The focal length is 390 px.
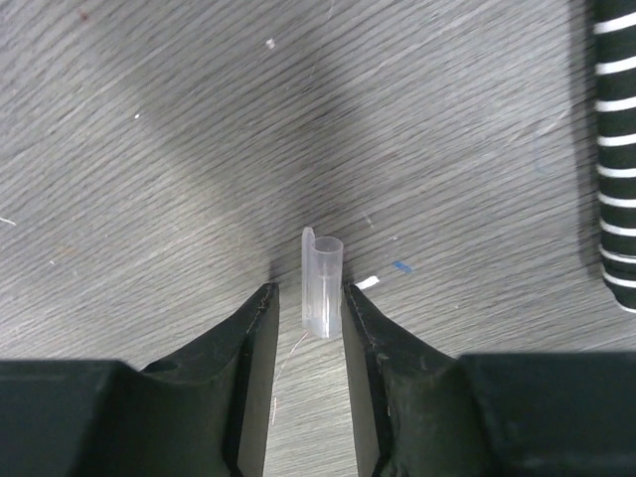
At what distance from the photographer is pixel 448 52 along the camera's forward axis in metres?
0.11

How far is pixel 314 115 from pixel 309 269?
0.06 meters

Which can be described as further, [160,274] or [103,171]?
[160,274]

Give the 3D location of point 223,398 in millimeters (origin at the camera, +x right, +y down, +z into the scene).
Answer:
(-15, 26, 66)

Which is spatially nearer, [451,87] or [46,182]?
[451,87]

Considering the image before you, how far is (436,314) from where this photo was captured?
15.4cm

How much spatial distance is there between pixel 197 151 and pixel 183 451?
9.4 centimetres

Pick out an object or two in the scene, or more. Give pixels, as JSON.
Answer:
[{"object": "clear cap", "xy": [322, 284]}]

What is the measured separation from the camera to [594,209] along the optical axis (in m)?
0.13

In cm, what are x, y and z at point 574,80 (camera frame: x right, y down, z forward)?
(7.3, -4.5, 10.7)

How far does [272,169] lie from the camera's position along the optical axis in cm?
12.7

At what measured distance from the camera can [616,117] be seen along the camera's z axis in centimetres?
9.9

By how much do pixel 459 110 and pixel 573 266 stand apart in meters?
0.07

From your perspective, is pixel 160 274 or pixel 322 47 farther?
pixel 160 274

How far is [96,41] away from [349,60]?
0.238 feet

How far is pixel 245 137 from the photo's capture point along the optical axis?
0.402 feet

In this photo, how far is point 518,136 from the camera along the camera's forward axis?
4.58 inches

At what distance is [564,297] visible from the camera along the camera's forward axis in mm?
145
